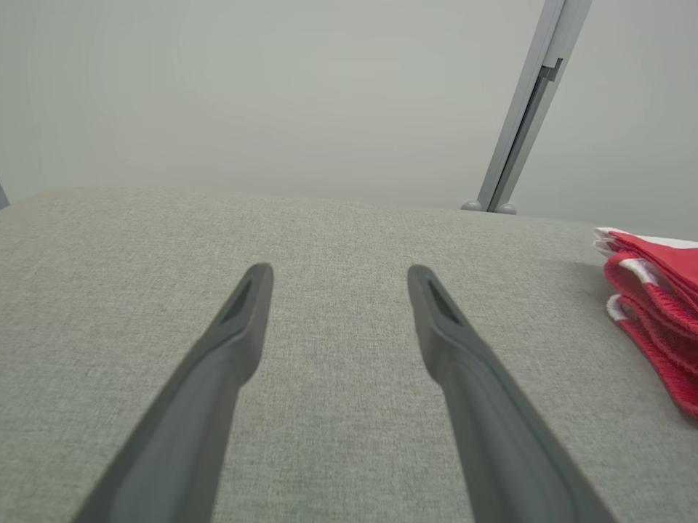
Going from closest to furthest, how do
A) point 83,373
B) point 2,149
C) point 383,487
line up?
point 383,487 < point 83,373 < point 2,149

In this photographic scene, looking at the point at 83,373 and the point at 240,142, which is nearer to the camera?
the point at 83,373

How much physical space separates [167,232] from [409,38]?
18.52 inches

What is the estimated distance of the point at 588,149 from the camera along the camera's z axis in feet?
2.077

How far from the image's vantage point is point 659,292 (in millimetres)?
219

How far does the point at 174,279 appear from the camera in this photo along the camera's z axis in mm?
258

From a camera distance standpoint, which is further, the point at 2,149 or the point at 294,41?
the point at 2,149

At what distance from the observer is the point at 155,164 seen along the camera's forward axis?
0.684 m

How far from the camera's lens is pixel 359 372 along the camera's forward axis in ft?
0.668

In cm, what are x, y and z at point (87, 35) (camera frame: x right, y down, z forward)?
(-42.6, -37.0, 55.3)

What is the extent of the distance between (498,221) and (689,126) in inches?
20.86

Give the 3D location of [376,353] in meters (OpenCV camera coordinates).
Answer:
(0.017, 0.055, 0.215)

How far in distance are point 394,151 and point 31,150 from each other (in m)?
0.714

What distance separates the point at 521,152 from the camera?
0.643 m

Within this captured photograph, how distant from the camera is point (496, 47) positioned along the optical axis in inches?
21.31

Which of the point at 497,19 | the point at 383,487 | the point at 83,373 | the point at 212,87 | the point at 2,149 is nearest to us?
the point at 383,487

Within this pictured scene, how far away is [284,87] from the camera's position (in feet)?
1.939

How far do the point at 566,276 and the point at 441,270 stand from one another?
0.355 feet

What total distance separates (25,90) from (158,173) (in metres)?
0.262

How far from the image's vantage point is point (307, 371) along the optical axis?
0.664ft

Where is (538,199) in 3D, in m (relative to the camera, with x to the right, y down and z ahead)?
(0.378, -0.125, 0.700)

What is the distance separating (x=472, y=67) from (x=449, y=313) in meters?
0.602
